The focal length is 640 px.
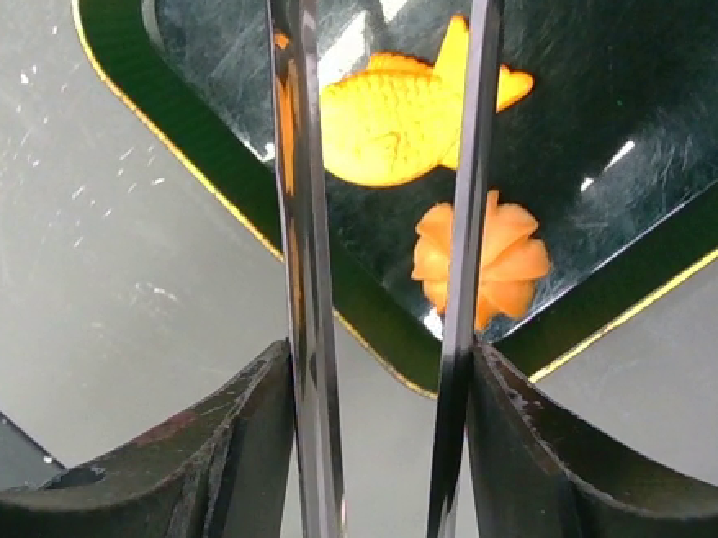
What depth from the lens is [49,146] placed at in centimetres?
23.4

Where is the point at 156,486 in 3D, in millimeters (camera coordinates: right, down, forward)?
(-22, 23, 70)

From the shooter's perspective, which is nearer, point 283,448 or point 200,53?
point 283,448

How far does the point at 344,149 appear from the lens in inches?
7.20

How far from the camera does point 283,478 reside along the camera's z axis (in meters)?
0.131

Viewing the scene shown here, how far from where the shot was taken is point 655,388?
0.691 feet

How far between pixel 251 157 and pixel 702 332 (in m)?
0.157

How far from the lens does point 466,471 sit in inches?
9.44

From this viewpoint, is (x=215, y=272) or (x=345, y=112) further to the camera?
(x=215, y=272)

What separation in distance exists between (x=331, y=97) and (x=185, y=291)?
0.331 ft

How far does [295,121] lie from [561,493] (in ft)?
0.309

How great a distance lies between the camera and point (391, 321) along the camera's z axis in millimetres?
214

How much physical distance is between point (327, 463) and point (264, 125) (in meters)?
0.115

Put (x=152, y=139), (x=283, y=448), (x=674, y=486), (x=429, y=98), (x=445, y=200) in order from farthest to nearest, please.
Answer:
1. (x=152, y=139)
2. (x=445, y=200)
3. (x=429, y=98)
4. (x=283, y=448)
5. (x=674, y=486)

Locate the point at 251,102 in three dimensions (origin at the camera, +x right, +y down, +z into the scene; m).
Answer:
(-0.034, -0.053, 0.206)

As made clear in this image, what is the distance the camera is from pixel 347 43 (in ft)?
0.628

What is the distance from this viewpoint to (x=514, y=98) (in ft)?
0.577

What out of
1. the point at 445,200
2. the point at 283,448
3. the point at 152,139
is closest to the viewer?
the point at 283,448

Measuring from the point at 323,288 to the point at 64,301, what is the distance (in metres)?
0.162

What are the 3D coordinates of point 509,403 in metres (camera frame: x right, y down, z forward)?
(0.025, 0.022, 0.104)

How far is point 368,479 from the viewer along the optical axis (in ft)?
0.834

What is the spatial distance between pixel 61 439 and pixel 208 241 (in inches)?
4.98

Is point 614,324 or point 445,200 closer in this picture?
point 614,324
